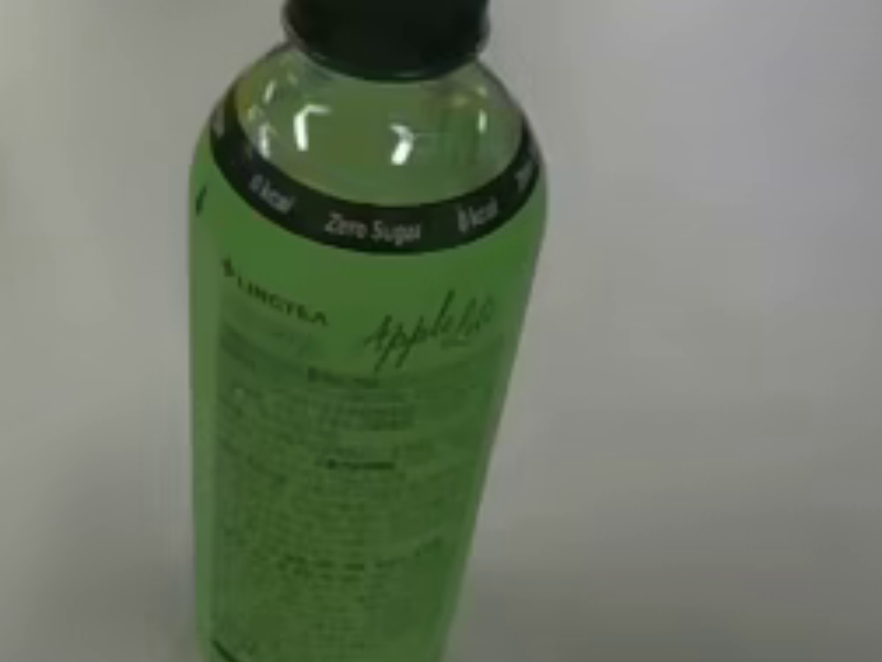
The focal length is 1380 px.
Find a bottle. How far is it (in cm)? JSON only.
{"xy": [362, 236], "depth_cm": 21.7}
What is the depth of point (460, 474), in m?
0.27
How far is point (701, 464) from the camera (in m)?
0.40
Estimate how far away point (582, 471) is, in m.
0.40
